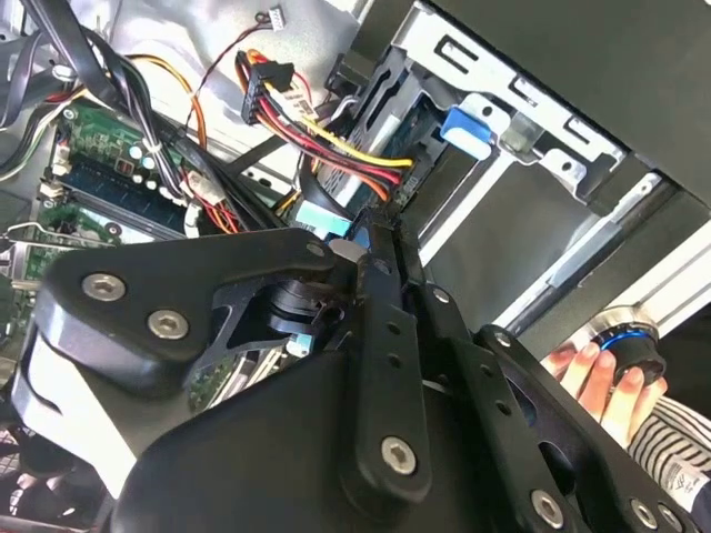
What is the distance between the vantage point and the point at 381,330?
3.48 inches

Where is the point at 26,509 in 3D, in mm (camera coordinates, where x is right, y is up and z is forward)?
(-220, -164, 293)

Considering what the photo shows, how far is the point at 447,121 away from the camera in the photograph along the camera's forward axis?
0.140 m

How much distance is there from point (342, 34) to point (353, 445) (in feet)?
0.856

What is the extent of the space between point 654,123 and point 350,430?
4.90 inches

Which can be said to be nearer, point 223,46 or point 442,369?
point 442,369

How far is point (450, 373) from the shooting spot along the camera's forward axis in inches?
3.69

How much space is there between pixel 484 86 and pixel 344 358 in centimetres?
8.7

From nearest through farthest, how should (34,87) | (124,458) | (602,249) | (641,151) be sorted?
1. (124,458)
2. (641,151)
3. (602,249)
4. (34,87)

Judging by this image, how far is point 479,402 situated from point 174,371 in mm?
53

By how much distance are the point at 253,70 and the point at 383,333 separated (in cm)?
10.8

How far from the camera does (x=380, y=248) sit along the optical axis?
12.8 cm

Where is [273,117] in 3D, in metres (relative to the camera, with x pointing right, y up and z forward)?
(-0.028, 0.052, 0.156)

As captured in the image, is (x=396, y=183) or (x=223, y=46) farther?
(x=223, y=46)

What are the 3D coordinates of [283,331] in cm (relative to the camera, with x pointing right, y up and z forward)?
(-1.8, -1.7, 11.3)

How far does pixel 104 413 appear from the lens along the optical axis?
65 millimetres

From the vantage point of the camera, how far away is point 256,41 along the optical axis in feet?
0.870

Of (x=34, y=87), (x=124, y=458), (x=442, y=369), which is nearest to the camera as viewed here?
(x=124, y=458)

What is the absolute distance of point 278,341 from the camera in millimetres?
114

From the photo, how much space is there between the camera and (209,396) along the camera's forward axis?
33.9 centimetres

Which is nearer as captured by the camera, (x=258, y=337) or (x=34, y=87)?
(x=258, y=337)

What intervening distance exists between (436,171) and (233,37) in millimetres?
182

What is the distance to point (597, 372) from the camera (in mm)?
380
